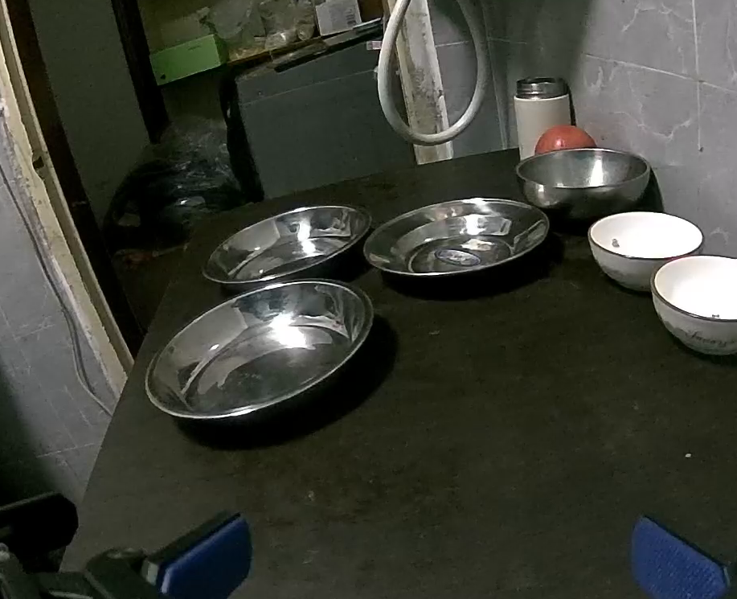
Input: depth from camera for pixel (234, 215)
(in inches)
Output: 30.9 in
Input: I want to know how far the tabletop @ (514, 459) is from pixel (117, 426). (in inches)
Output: 11.5 in
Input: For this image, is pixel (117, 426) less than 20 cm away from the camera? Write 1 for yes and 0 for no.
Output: 0
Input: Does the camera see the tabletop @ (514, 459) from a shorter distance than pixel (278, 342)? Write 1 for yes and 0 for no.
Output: 1
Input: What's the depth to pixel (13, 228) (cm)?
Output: 101.3 cm
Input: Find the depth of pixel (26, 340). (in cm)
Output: 111.7 cm
